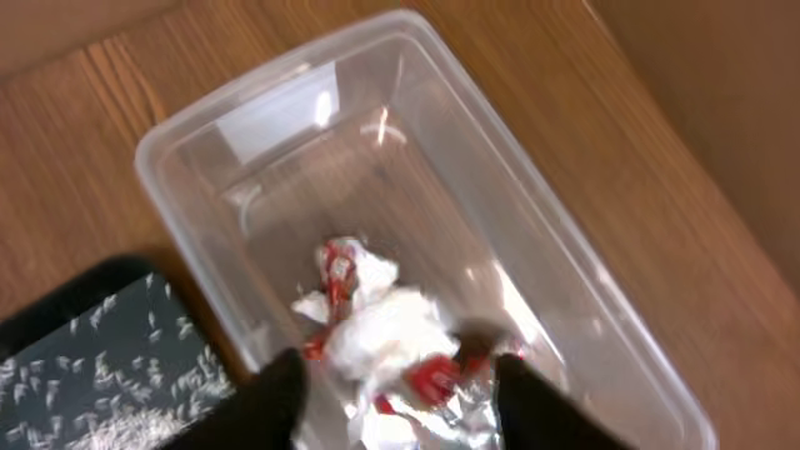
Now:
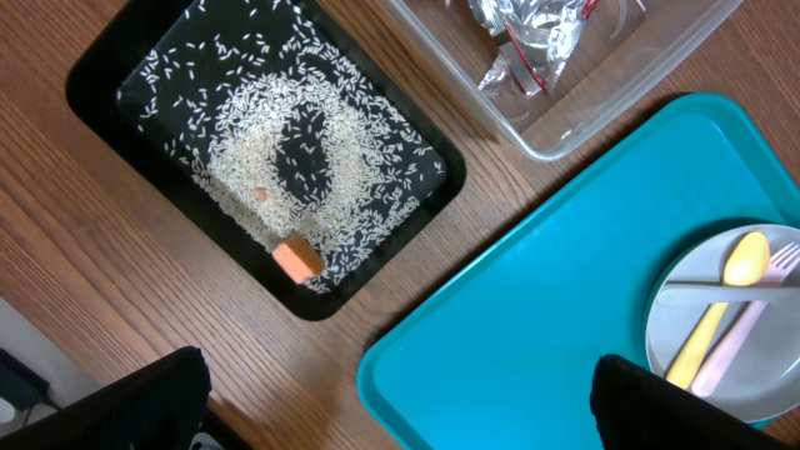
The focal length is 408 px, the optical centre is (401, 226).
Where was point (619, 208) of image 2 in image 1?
out of view
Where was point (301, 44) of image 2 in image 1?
[202, 380]
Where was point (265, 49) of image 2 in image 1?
[156, 379]
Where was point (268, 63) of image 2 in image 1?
[154, 396]
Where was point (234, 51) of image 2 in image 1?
[116, 376]
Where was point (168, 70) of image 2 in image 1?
[19, 388]
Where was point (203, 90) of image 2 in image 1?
[56, 419]
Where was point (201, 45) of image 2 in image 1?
[77, 363]
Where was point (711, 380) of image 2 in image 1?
out of view
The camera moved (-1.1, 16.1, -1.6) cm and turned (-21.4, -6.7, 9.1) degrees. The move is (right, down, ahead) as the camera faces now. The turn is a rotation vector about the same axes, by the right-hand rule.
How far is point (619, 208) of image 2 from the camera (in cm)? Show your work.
Same point in image 1: out of view, so can't triangulate
Depth ≈ 35.8 cm
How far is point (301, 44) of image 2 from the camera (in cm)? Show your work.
Same point in image 1: (202, 380)
Lens distortion: small
With the camera's turn undone = (202, 380) rotated by (21.4, 6.7, -9.1) degrees = (282, 240)
Parallax in y = 240 - 44 = 196 px
Pixels from centre = 240 - 226 = 14 px
Depth = (focal length * move down - pixels from centre * move ahead) / parallax = (408 * 16.1 - 14 * (-1.6)) / 196 = (6568.8 - (-22.4)) / 196 = 6591.2 / 196 = 33.6 cm
